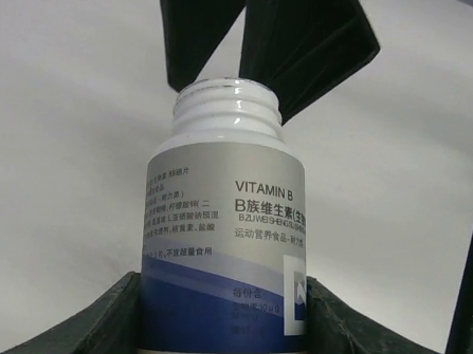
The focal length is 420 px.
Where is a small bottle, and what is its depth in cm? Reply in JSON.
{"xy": [224, 257], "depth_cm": 10.6}
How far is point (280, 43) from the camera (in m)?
0.178
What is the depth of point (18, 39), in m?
0.443
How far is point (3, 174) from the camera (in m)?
0.376
